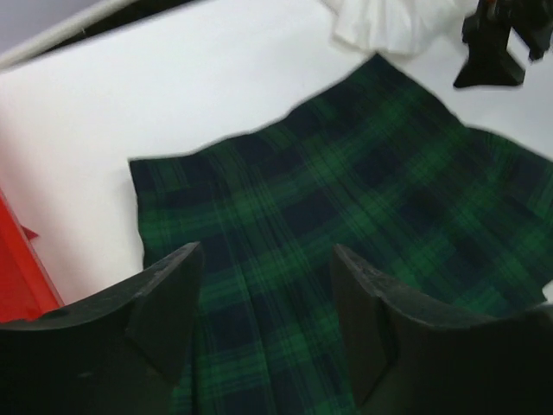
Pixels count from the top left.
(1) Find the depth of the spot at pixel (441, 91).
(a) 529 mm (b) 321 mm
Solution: a
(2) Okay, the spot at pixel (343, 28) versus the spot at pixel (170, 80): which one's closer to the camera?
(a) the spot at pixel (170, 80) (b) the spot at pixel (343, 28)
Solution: a
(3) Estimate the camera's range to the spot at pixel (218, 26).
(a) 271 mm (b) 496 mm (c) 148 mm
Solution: b
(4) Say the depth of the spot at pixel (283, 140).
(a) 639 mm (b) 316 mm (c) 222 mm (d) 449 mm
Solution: d
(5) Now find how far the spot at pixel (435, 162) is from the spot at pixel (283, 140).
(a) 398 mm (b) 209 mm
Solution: b
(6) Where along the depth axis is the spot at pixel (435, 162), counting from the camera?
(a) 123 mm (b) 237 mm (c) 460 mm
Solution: c
